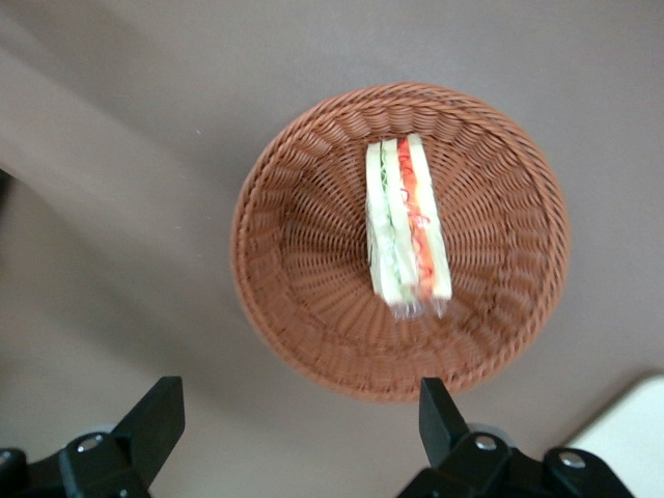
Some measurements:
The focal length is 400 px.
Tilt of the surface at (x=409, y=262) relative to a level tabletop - 44 deg
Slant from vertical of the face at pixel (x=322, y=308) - 86 deg
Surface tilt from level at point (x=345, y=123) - 61 deg
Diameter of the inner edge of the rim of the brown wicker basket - 27.3 centimeters
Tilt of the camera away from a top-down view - 17 deg
